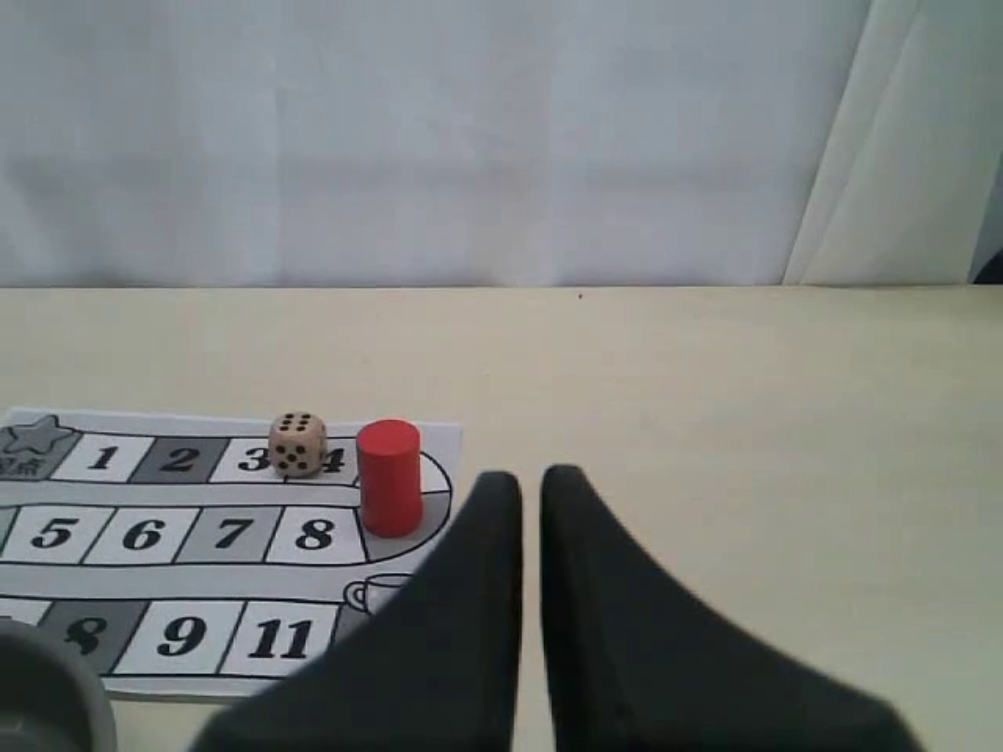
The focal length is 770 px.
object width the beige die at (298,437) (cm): 3.2
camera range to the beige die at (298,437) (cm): 45.5
